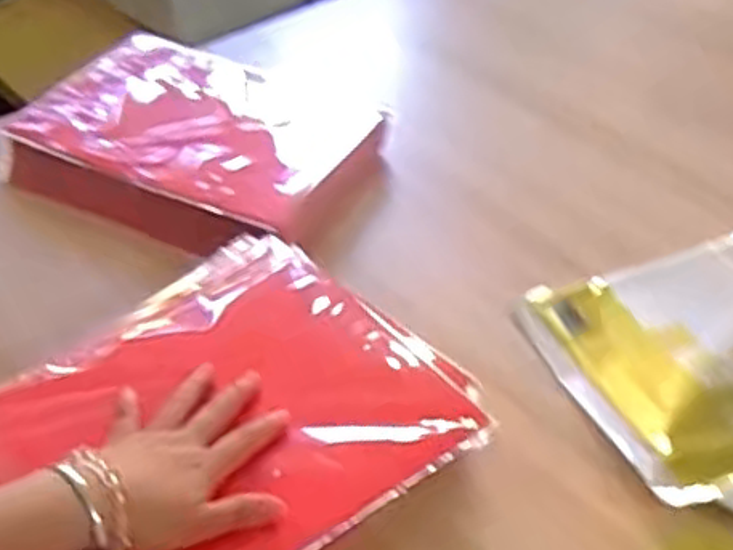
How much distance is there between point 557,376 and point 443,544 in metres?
0.182

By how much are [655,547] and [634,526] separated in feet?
0.058

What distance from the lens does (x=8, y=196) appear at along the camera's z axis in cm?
84.7

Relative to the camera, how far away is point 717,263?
806 millimetres

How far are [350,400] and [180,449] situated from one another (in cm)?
13.2

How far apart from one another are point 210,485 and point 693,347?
391 millimetres

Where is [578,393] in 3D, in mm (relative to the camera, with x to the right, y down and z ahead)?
(153, 87, 700)

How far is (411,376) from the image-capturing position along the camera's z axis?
641 mm

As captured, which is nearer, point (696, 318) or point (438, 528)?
point (438, 528)

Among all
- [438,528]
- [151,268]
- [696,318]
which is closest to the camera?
[438,528]

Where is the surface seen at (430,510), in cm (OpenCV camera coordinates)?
(4.0, 14.9, 60.0)

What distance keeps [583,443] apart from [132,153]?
18.11 inches

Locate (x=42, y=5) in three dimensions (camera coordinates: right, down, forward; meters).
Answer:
(-0.754, -0.625, 2.161)

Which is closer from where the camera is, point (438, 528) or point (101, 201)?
point (438, 528)

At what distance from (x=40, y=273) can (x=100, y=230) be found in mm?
76

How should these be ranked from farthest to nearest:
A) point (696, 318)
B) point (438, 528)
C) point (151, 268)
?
point (151, 268)
point (696, 318)
point (438, 528)

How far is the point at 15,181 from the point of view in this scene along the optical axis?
2.762 feet

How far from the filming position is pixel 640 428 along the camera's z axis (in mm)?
672

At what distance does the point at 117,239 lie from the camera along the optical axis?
840mm

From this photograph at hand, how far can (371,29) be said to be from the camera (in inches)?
42.50

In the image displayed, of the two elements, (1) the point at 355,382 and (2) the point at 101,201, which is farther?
(2) the point at 101,201

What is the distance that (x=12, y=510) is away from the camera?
1.564 ft

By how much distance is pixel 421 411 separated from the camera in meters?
0.626
